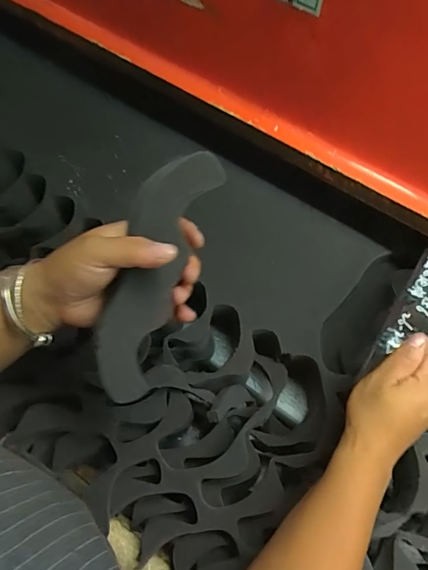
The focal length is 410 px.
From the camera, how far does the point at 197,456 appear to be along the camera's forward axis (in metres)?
0.417

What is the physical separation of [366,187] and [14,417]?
457mm

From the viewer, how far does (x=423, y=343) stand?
0.361 metres

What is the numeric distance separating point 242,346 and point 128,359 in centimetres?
15.7

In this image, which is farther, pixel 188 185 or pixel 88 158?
pixel 88 158

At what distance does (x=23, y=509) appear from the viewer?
0.255 metres

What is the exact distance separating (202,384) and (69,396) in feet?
0.458

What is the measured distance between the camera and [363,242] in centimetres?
54.6

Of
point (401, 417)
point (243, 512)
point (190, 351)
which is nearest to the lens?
point (401, 417)

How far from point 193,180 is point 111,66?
0.368 meters

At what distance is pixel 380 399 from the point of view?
0.341 m

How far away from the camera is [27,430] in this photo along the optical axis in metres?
0.396

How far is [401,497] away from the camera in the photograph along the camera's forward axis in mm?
377

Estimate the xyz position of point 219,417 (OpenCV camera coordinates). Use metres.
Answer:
(0.006, 0.144, 0.429)

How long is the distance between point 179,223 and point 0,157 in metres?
0.347

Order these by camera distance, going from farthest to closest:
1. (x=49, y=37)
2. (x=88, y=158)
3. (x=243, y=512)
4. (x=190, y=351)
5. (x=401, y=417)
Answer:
(x=49, y=37), (x=88, y=158), (x=190, y=351), (x=243, y=512), (x=401, y=417)

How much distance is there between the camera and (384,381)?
0.348 meters

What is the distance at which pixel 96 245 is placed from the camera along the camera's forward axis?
0.301 metres

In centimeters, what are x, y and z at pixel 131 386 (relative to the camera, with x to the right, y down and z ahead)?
(-6.9, 8.5, 33.5)

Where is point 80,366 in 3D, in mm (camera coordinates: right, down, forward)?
(-146, 91, 446)

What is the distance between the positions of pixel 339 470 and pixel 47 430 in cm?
28.0

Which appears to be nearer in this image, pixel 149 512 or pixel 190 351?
pixel 149 512

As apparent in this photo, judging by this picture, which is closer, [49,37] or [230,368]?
[230,368]
